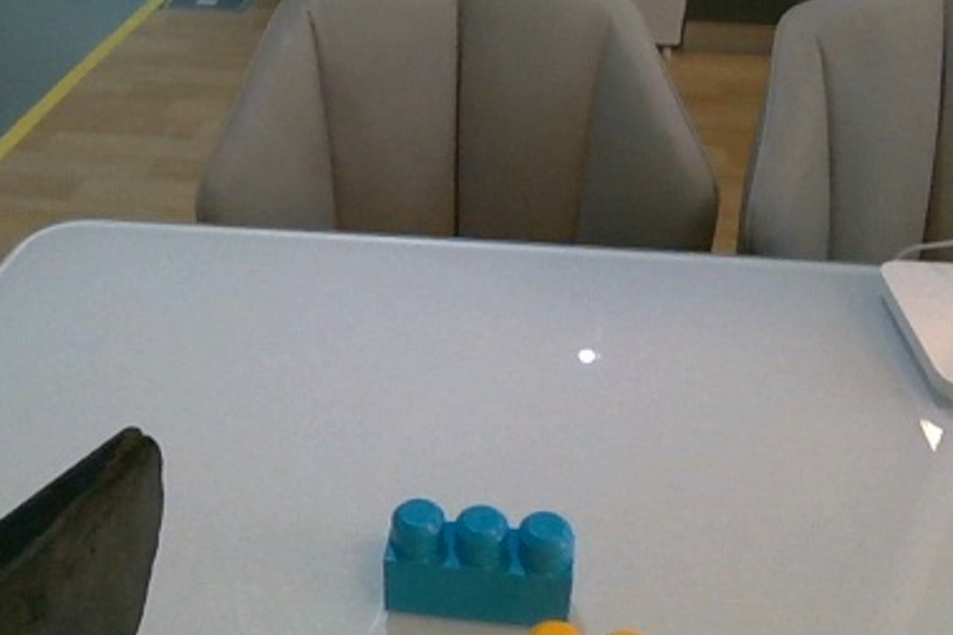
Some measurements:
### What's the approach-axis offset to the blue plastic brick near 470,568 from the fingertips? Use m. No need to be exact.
0.28 m

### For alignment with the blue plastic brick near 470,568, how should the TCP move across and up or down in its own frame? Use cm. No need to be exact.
Left: 1 cm and down: 31 cm

